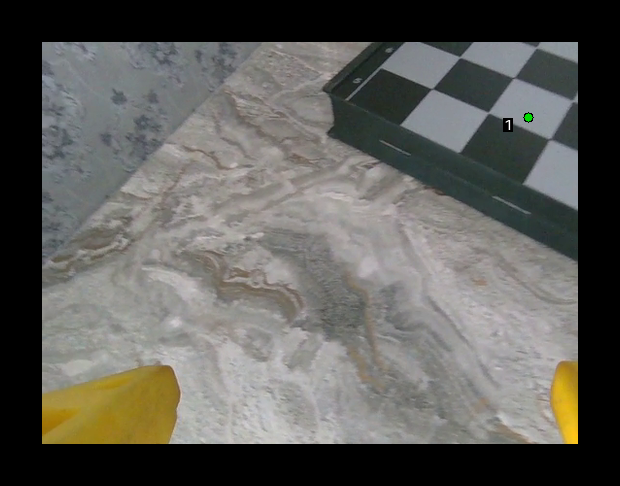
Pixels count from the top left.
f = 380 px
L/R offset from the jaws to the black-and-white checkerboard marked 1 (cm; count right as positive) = 10.1
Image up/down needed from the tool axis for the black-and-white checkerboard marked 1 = up
